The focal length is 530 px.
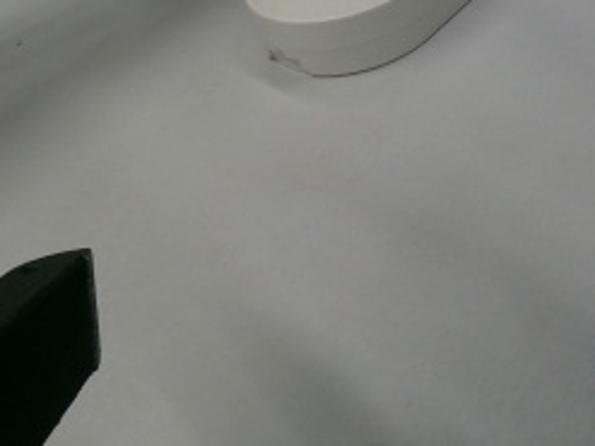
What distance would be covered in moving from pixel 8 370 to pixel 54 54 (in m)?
0.333

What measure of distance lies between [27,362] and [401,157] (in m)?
0.160

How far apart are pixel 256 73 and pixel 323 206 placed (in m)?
0.100

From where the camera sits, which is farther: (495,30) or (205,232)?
(495,30)

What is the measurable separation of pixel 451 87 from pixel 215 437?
0.163 metres

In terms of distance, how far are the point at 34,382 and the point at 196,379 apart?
102 millimetres

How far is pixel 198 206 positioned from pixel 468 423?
0.134 meters

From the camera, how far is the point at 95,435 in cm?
17.2

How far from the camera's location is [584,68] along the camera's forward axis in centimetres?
20.5

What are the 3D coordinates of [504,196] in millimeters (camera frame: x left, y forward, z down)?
(-71, 181, -9)

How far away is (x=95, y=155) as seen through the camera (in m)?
0.266

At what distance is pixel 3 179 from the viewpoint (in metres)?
0.277

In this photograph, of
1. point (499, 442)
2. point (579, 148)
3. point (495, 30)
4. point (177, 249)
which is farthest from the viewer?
point (495, 30)

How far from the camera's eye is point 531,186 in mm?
180

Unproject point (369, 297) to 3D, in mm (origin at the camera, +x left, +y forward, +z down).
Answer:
(-24, 173, 25)

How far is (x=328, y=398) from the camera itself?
15.7 cm

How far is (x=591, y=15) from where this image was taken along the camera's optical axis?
222 millimetres

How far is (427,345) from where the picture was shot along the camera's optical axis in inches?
6.21

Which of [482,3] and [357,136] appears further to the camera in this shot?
[482,3]

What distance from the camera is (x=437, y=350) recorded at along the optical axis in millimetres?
156

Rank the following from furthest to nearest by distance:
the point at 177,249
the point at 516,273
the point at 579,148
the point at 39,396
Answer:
the point at 177,249
the point at 579,148
the point at 516,273
the point at 39,396

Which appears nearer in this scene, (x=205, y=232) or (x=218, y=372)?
(x=218, y=372)

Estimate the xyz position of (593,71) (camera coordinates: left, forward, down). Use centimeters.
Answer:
(-11.5, 20.3, -5.9)
